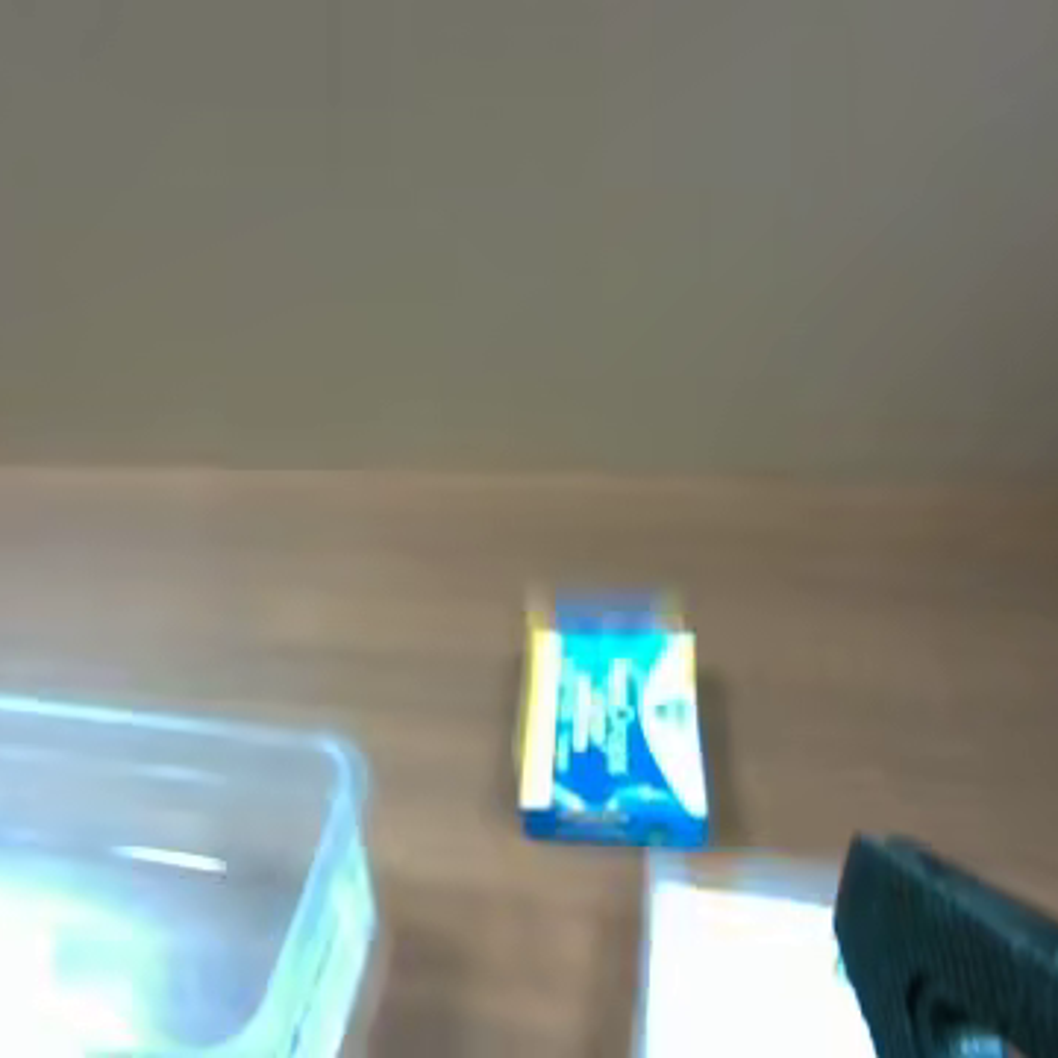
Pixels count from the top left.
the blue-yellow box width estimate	8.6 cm
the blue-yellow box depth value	46.0 cm
